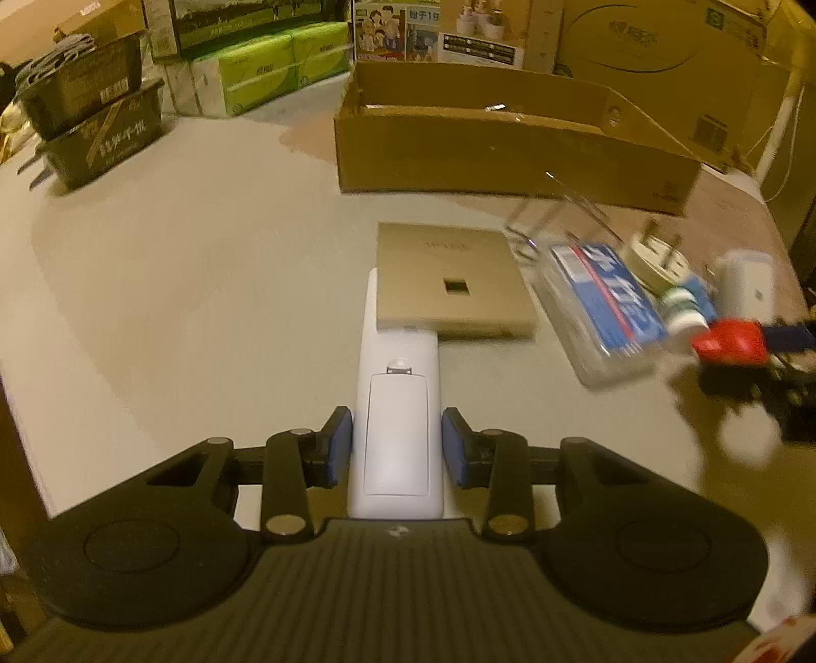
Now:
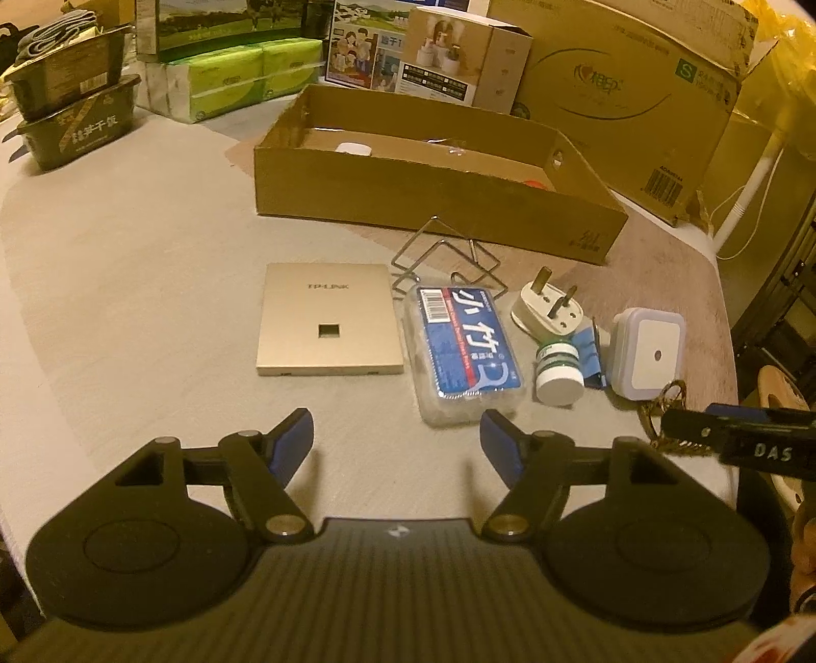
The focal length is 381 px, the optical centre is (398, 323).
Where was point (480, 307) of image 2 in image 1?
[612, 263]
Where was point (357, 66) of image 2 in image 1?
[387, 45]
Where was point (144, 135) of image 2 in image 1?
[177, 137]
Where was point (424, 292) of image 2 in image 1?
[557, 251]
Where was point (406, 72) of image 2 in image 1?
[447, 42]
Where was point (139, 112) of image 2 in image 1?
[166, 117]
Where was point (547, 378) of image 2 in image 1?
[681, 327]
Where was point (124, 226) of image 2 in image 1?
[185, 225]
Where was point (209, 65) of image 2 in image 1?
[240, 56]
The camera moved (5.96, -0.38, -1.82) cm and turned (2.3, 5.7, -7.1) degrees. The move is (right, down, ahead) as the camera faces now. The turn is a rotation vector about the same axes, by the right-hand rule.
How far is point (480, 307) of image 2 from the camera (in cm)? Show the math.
Match in image 1: (612, 263)
Lens distortion: too large to triangulate
Depth ≈ 23.1 cm
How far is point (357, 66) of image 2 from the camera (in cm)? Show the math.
Match in image 1: (387, 45)
Lens distortion: too large to triangulate
Depth ≈ 56.9 cm
